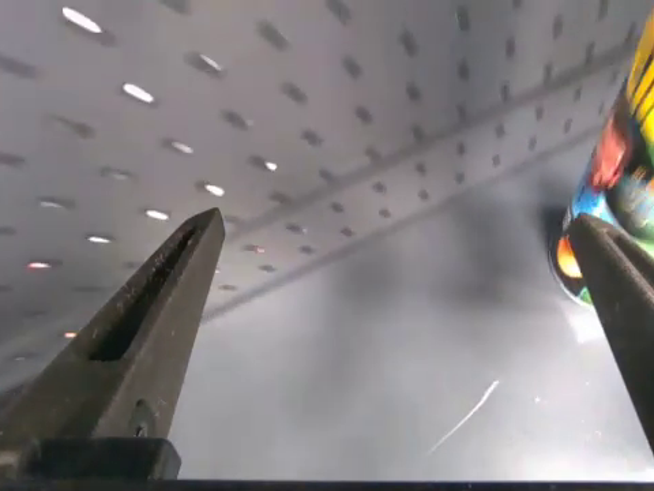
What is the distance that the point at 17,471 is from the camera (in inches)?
2.52

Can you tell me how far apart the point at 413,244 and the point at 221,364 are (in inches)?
4.98

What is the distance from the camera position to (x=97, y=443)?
0.066 m

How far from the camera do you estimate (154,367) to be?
87 millimetres

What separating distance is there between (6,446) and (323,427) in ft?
0.558

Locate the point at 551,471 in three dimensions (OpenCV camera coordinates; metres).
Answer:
(0.099, 0.099, 0.186)

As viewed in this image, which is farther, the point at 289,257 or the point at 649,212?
the point at 289,257

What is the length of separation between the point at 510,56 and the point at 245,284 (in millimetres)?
186

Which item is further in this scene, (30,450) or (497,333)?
(497,333)

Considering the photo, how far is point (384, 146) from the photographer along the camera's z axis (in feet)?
0.759

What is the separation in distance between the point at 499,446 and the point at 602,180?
0.126 metres

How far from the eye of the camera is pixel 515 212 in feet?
0.828

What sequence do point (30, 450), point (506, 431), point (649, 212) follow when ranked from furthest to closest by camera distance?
point (506, 431) > point (649, 212) > point (30, 450)

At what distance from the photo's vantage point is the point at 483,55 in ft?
0.670

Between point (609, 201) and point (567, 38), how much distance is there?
103 mm

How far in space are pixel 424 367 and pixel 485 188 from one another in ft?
0.381

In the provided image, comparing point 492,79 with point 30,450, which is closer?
point 30,450

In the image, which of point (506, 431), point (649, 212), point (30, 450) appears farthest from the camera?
point (506, 431)

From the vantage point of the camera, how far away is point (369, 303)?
9.68 inches

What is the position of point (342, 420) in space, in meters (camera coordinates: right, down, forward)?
(0.008, 0.086, 0.217)

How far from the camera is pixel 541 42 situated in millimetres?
208

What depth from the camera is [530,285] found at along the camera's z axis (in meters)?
0.228

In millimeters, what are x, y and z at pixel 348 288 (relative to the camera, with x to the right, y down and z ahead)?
(13, 24, 253)
